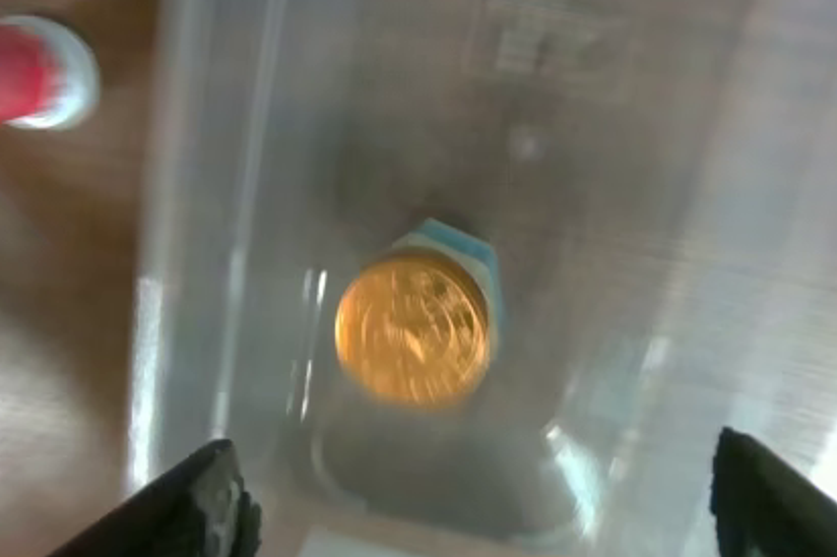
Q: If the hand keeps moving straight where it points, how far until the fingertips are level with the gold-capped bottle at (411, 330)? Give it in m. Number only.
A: 0.069
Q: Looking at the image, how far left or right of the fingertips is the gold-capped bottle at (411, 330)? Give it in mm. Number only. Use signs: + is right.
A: -10
